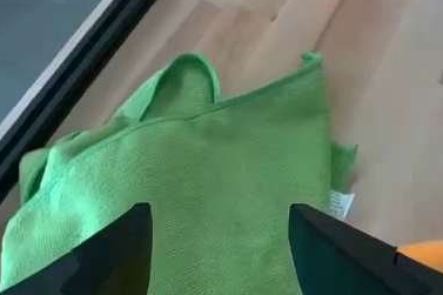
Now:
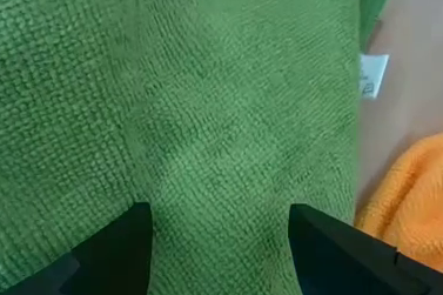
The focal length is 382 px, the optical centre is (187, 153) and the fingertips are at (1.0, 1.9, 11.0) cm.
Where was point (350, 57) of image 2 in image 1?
[322, 195]
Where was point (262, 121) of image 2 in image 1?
[261, 223]
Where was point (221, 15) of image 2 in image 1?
[240, 171]
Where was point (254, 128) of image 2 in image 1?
[256, 226]
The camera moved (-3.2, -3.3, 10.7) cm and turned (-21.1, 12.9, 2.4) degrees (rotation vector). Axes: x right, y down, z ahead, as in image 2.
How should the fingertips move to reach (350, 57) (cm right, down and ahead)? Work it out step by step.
In image 1: (322, 195)
Lens distortion: small
With the camera's turn undone = (322, 195) rotated by (21.1, -12.9, -2.4) degrees = (231, 49)
Parallax in x = 231 - 350 = -119 px
Pixels from centre = 231 - 187 = 44 px
Depth = (focal length * move right - pixels from centre * move ahead) / parallax = (382 * (-3.2) - 44 * 10.7) / (-119) = (-1222.4 - 470.8) / (-119) = -1693.2 / (-119) = 14.2 cm
Right of the camera = (x - centre x) * depth / focal length = (350 - 187) * 14.2 / 382 = 6.1 cm
Down from the camera = (y - centre y) * depth / focal length = (57 - 153) * 14.2 / 382 = -3.6 cm
Offset = (right, down, depth) - fingertips = (6.1, -3.6, 14.2) - (1.0, 1.9, 11.0) = (5.1, -5.5, 3.2) cm
Between the fingers? no
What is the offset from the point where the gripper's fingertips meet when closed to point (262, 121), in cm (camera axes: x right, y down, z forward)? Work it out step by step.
In image 1: (261, 223)
Lens distortion: small
With the camera's turn undone = (261, 223) rotated by (21.1, -12.9, -2.4) degrees = (173, 79)
Parallax in x = 173 - 262 = -89 px
Pixels from centre = 173 - 187 = -14 px
Depth = (focal length * move right - pixels from centre * move ahead) / parallax = (382 * (-3.2) - (-14) * 10.7) / (-89) = (-1222.4 - (-149.8)) / (-89) = -1072.6 / (-89) = 12.1 cm
Right of the camera = (x - centre x) * depth / focal length = (262 - 187) * 12.1 / 382 = 2.4 cm
Down from the camera = (y - centre y) * depth / focal length = (121 - 153) * 12.1 / 382 = -1.0 cm
Offset = (right, down, depth) - fingertips = (2.4, -1.0, 12.1) - (1.0, 1.9, 11.0) = (1.4, -2.9, 1.1) cm
Between the fingers? no
